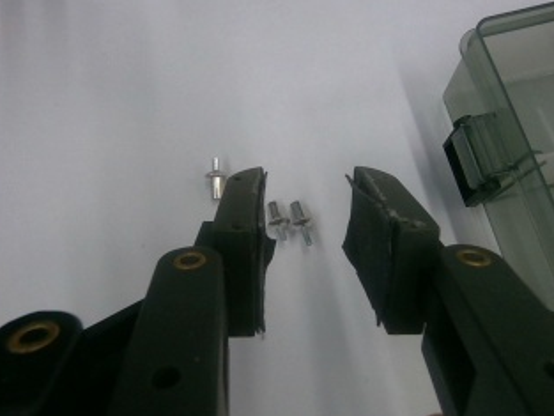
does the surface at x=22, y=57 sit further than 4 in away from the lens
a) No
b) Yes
b
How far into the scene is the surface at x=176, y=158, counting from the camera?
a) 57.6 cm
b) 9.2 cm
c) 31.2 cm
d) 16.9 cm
d
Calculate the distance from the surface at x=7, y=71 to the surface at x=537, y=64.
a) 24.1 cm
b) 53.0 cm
a
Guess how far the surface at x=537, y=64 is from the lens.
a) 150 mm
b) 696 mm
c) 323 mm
a
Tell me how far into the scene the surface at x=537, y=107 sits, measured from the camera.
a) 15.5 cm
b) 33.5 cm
a
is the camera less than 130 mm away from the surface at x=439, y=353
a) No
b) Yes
b
